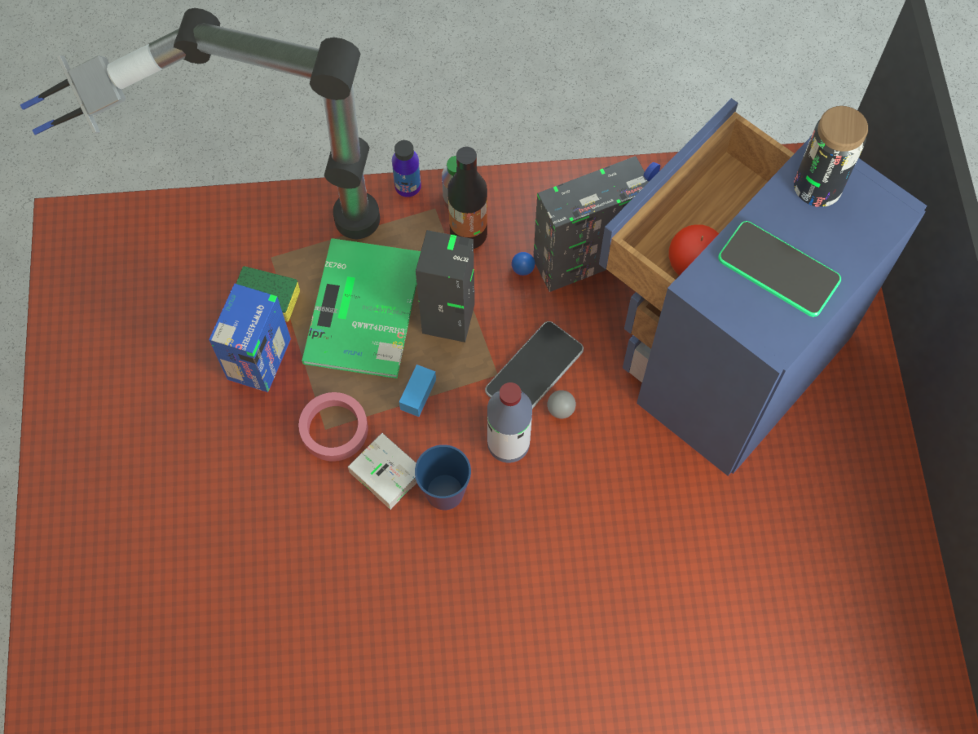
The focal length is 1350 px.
Input: Give me the depth of the spot at (256, 262).
Output: roughly 2.15 meters
Input: Distance of the ball located at (522, 263) relative to the bottle located at (468, 199)?
Output: roughly 0.15 meters
Input: Say the depth of the ball located at (522, 263).
Output: roughly 2.10 meters
Input: Guess how far the cup located at (442, 475) is from the lens.
Output: roughly 2.00 meters
Input: What's the as-the-crow-flies distance from the spot at (232, 217) to the cup located at (442, 475)?
Output: roughly 0.56 meters
Input: Could you check if the bottle located at (468, 199) is closer to the camera than 5 meters? Reply YES or NO.
Output: YES
Input: Estimate the distance between the camera and the spot at (304, 444).
Output: roughly 2.01 meters
Input: Estimate the distance between the camera and the spot at (410, 154).
Output: roughly 2.10 meters
